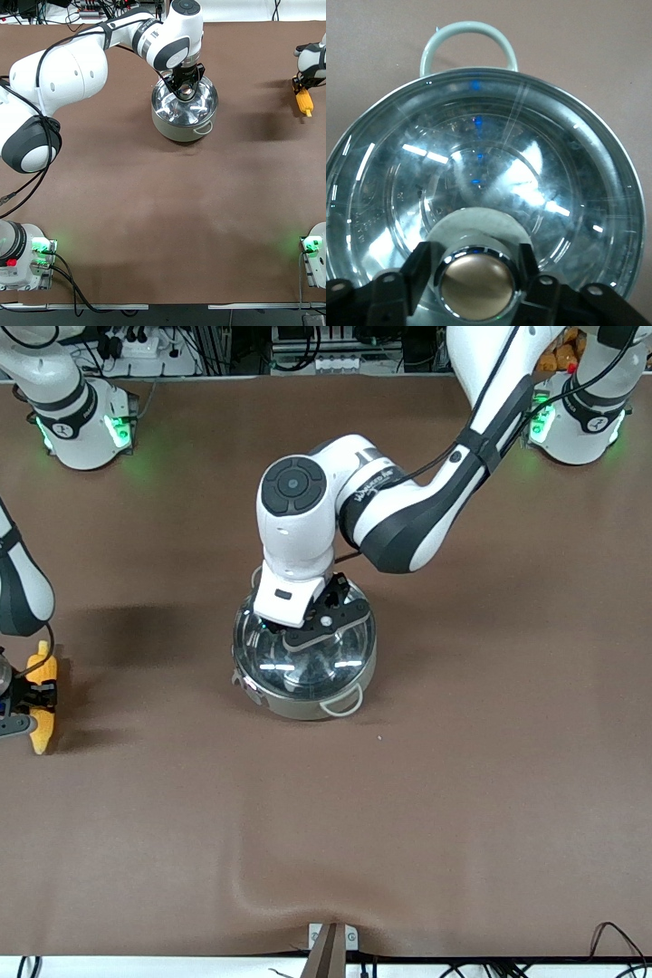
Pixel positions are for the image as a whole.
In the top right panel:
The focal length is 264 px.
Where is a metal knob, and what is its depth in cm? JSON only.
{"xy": [475, 289], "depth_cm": 13.6}
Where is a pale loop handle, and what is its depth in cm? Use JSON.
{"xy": [468, 41], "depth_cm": 30.2}
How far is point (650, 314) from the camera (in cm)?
35.3
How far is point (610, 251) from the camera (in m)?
0.206
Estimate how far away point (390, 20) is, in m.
0.297
